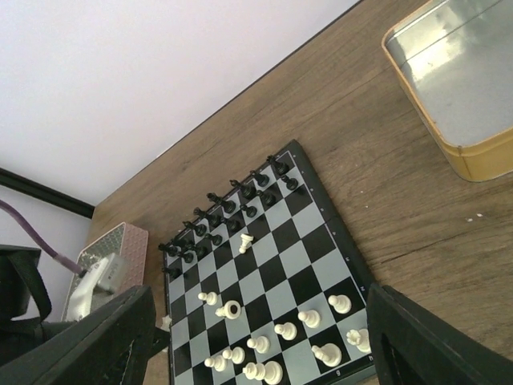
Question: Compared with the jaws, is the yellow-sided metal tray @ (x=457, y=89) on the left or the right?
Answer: Right

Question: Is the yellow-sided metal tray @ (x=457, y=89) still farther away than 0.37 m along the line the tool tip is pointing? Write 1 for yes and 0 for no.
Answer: 0

